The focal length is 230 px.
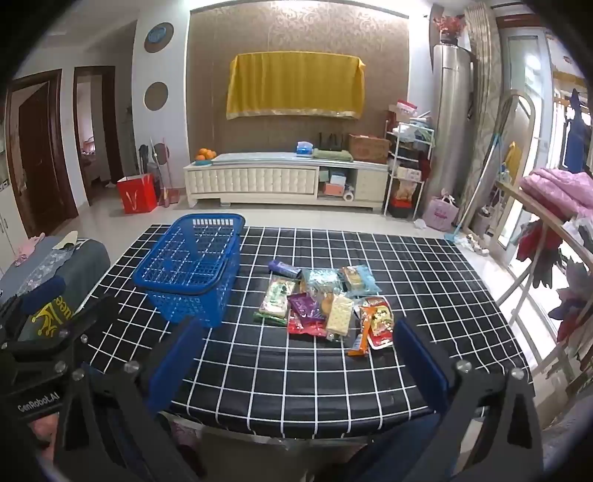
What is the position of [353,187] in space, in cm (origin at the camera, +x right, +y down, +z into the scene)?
(45.9, -52.7, 177.3)

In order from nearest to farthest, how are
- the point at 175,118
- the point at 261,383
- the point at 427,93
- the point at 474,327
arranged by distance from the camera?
the point at 261,383 → the point at 474,327 → the point at 427,93 → the point at 175,118

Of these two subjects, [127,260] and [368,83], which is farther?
[368,83]

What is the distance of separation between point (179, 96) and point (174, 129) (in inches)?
13.05

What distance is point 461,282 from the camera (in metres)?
0.517

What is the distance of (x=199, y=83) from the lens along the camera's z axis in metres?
1.491

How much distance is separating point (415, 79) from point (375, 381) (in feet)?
7.433

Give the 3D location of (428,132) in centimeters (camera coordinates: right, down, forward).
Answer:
(102.8, -93.1, 138.3)

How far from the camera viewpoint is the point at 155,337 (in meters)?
0.361

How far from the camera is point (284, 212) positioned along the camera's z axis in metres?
1.771

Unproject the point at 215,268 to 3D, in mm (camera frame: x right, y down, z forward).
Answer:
(-206, 42, 546)

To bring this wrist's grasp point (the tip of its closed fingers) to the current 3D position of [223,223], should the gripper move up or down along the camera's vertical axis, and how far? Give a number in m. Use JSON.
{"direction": "up", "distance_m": 0.104}

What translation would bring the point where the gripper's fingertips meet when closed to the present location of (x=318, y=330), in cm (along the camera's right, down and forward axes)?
(3.8, 10.9, 27.1)

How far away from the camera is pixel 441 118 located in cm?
133.6

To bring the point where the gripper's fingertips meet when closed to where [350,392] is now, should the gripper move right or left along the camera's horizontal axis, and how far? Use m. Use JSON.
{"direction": "right", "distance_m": 0.082}

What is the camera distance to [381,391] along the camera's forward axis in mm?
300

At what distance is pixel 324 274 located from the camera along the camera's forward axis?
486 mm

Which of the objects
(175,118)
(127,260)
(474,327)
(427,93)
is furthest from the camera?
(175,118)

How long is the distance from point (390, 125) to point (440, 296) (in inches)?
66.94

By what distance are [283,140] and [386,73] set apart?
3.739 feet

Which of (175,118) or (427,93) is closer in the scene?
(427,93)

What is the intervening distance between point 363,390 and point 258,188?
1685 millimetres

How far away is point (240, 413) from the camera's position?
0.872ft

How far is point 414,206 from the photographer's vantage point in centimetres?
175.5

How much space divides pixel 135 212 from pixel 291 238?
1.922m

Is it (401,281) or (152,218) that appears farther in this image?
(152,218)

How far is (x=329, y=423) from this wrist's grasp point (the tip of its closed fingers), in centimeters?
25.4
